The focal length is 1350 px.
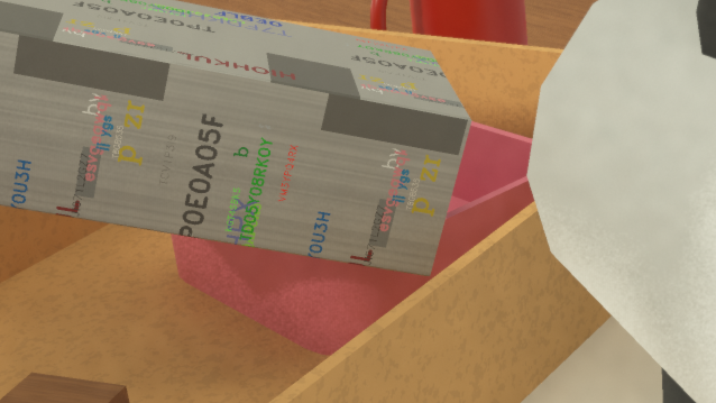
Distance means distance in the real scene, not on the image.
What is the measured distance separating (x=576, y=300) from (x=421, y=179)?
0.090 meters

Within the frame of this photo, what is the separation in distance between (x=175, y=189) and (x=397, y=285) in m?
0.112

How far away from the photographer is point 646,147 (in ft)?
0.793

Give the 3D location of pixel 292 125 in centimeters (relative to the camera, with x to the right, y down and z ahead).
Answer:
(-2.5, -2.9, 51.6)

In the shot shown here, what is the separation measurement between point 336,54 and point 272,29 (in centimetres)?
3.4

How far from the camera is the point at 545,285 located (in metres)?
0.542

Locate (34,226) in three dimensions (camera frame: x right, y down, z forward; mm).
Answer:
(-170, 13, 706)

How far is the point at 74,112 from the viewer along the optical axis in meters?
0.505

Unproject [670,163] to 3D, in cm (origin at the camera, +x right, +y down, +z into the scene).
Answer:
(5.4, -0.7, 23.4)

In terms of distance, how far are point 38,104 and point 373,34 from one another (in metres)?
0.304

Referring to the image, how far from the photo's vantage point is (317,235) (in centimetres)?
53.4

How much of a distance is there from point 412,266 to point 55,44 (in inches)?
6.49

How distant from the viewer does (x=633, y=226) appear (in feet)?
0.801

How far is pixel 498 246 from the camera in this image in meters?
0.507

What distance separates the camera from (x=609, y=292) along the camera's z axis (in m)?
0.265

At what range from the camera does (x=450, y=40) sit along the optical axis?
74.0cm

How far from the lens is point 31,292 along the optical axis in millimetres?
680
